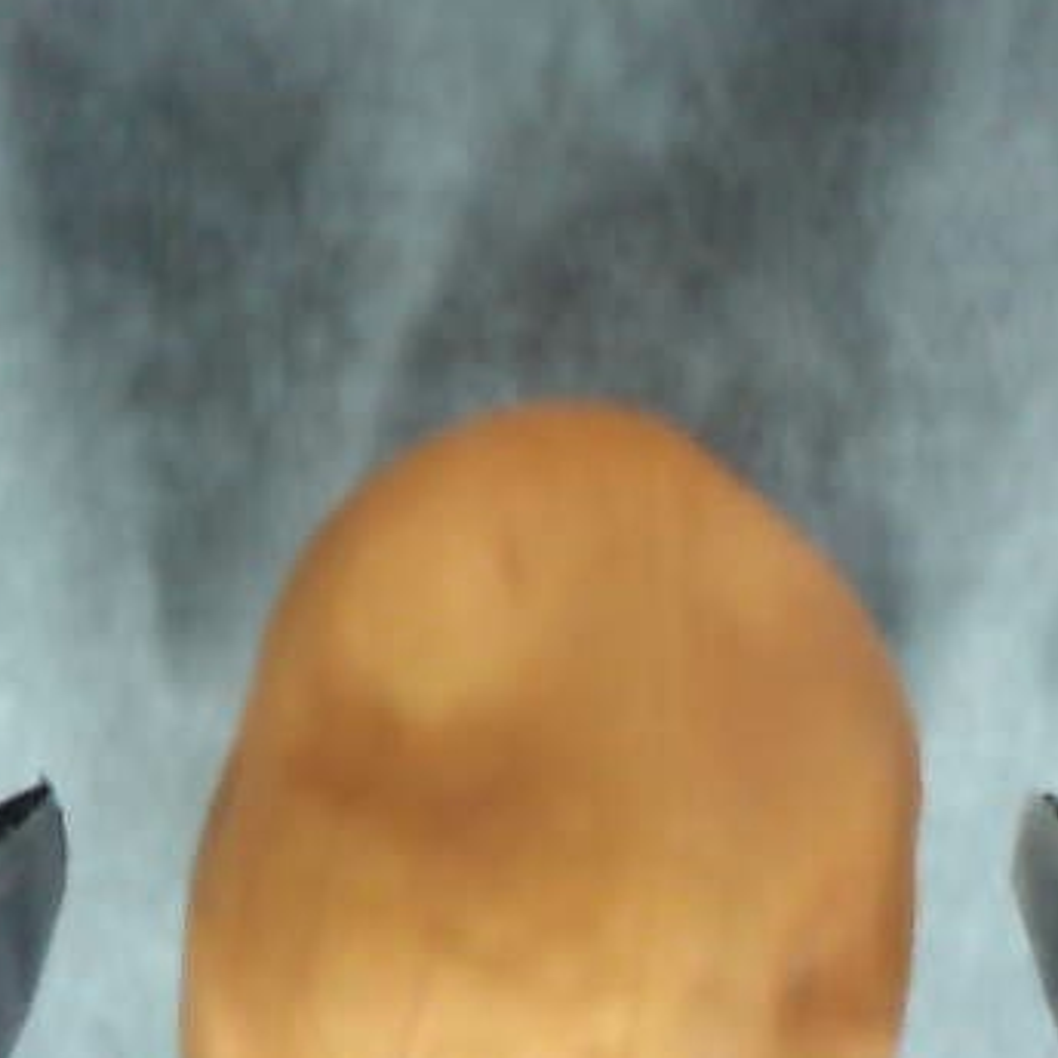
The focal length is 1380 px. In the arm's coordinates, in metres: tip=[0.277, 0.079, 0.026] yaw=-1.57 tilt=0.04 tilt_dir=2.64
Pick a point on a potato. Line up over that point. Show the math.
Potato: pixel (552, 853)
Spot straight below the gripper: (564, 822)
Offset right in the image ≈ 0.000 m
Offset up in the image ≈ 0.022 m, ignoring height (the point only appears below the landing spot because of the viewpoint)
Image right, in the arm's axes = (cos(yaw), sin(yaw)) = (cos(-1.57), sin(-1.57)) = (0.001, -1.000)
Image up, in the arm's axes = (-sin(yaw), cos(yaw)) = (1.000, 0.001)
Move = offset right × image right + offset up × image up = 0.000 × (0.001, -1.000) + 0.022 × (1.000, 0.001) = (0.022, 0.000) m
New position = tip + move = (0.277, 0.079) + (0.022, 0.000) = (0.299, 0.079) m
Distance to move = √(0.022² + 0.000²) = 0.022 m
Lined up before moving (within 0.02 m)? 0.022 ≥ 0.02, so no
